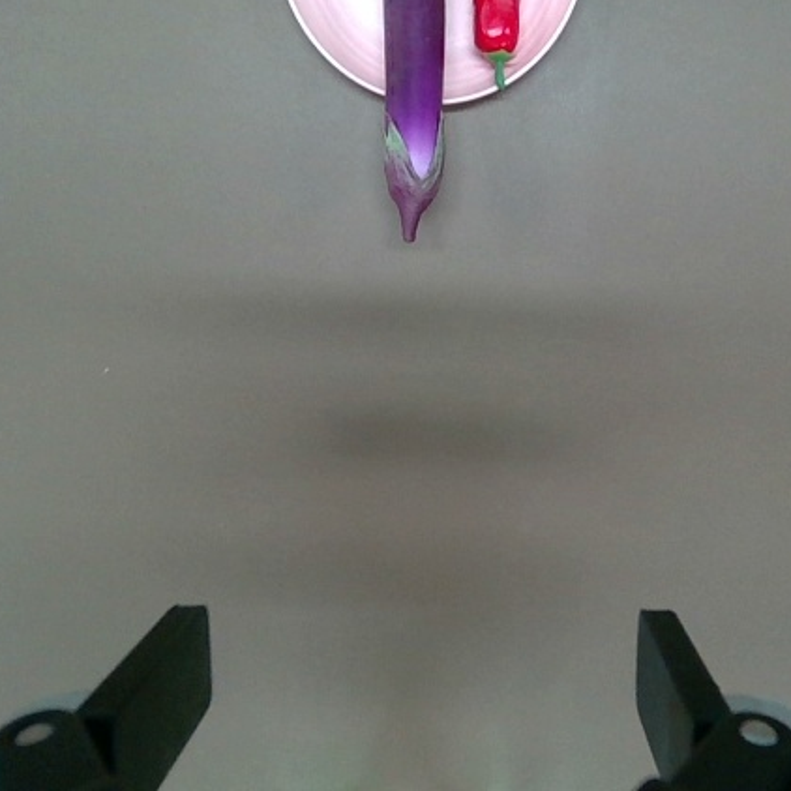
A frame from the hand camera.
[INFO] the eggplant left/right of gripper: left
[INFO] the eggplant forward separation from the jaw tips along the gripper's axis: 0.30 m
